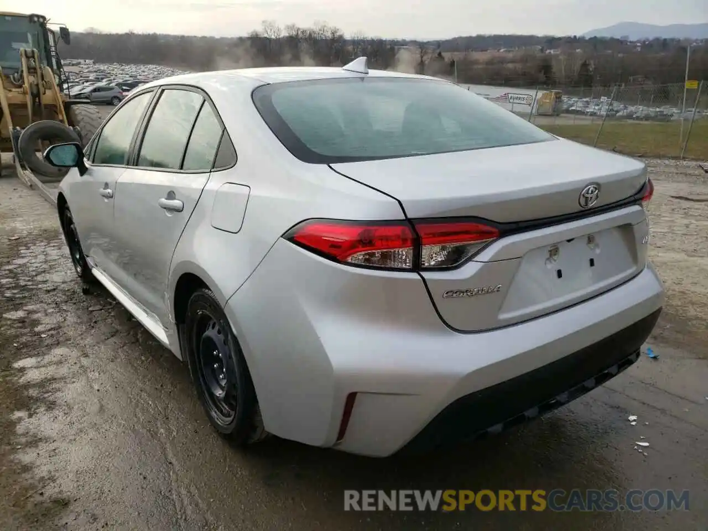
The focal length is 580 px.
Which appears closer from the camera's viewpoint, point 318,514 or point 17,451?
point 318,514

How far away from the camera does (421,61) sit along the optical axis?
34.2 m

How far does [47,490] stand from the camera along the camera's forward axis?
243cm

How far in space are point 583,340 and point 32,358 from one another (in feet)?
10.6

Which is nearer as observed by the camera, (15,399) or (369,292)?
(369,292)

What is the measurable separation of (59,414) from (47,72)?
390 inches

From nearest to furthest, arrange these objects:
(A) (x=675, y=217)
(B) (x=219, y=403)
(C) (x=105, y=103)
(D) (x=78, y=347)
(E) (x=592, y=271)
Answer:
(E) (x=592, y=271), (B) (x=219, y=403), (D) (x=78, y=347), (A) (x=675, y=217), (C) (x=105, y=103)

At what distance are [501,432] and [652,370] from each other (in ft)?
5.99

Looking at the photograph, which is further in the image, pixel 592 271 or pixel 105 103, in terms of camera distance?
pixel 105 103

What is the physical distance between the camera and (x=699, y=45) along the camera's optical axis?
121ft

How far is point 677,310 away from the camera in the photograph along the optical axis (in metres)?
4.20

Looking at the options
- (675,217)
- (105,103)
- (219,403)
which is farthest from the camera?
(105,103)

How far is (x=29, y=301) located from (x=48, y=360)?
1.24 metres

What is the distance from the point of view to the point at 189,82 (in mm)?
2904

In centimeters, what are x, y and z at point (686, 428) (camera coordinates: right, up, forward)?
(162, -79, 282)

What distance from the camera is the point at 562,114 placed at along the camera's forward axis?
2273cm

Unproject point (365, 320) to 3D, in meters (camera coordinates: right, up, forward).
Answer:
(0.04, -0.17, 1.83)

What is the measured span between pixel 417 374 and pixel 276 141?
1.06m

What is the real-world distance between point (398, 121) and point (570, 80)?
128 feet

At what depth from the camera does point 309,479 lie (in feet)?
8.18

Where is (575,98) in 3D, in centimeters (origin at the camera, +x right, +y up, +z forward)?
(857, 645, 2234)

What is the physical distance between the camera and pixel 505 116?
2928 millimetres

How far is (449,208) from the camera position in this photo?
1802 mm
